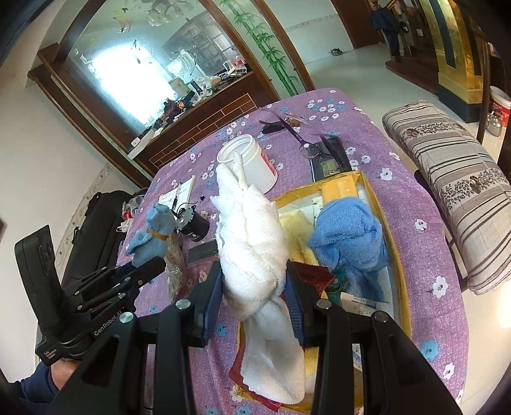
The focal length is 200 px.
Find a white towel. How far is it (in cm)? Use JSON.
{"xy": [252, 252], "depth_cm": 10.7}
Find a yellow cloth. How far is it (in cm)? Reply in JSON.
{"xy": [297, 228], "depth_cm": 26.7}
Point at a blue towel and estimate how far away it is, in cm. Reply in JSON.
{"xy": [146, 247], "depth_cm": 18.4}
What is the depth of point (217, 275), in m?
0.10
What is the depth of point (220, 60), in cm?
102.4
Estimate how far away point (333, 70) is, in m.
2.45
